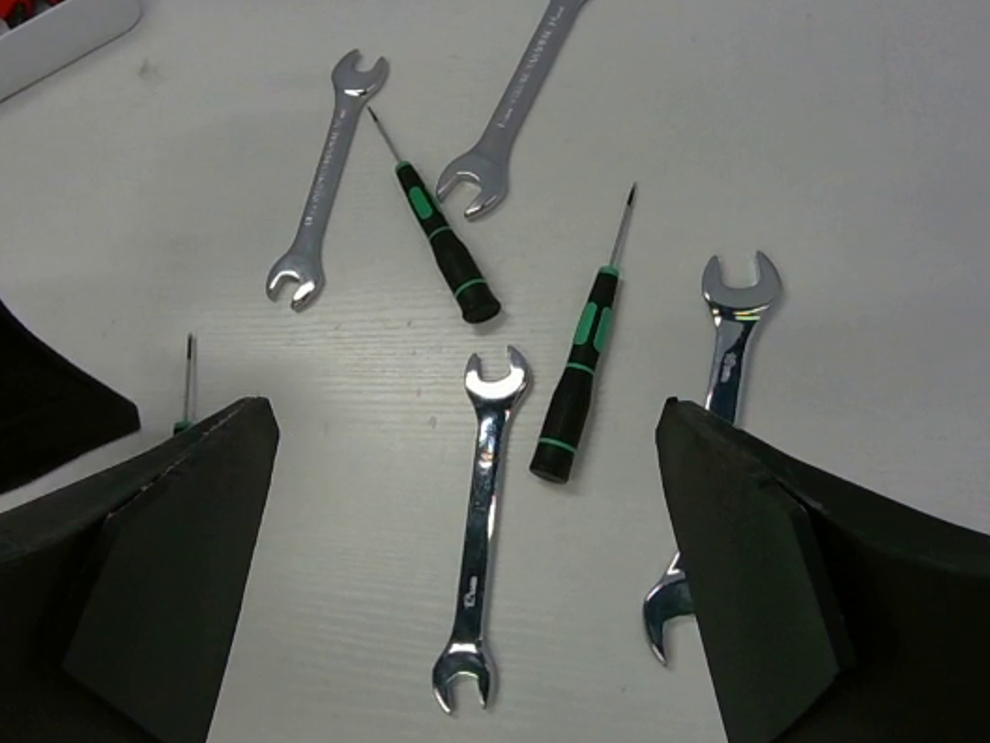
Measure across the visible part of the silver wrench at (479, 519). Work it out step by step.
True size ≈ 11.9 cm
Opposite edges: (460, 673), (497, 380)
Apparent size = √((497 - 460)² + (673 - 380)²) = 295 px
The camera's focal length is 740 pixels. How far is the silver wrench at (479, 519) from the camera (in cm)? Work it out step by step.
Depth = focal length · true size / apparent size = 740 · 11.9 / 295 = 29.9 cm
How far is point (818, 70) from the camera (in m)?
0.347
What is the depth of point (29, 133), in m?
0.464
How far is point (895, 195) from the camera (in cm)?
31.6
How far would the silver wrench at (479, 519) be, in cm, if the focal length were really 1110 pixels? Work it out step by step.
Depth = focal length · true size / apparent size = 1110 · 11.9 / 295 = 44.8 cm
